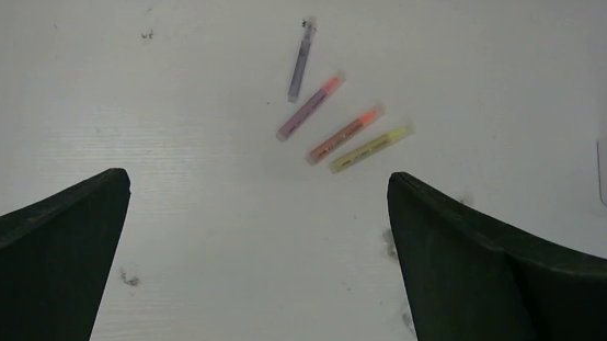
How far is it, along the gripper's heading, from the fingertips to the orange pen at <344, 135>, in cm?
~22.5 cm
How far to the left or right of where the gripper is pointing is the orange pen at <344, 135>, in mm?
right 87 mm
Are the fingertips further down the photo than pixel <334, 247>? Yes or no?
no
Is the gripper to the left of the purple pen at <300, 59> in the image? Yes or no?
yes
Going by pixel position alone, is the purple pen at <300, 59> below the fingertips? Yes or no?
no
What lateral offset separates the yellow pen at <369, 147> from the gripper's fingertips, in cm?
right 11.6 cm
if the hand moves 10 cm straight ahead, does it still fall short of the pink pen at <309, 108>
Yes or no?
yes
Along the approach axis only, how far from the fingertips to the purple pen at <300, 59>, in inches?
~12.5 in
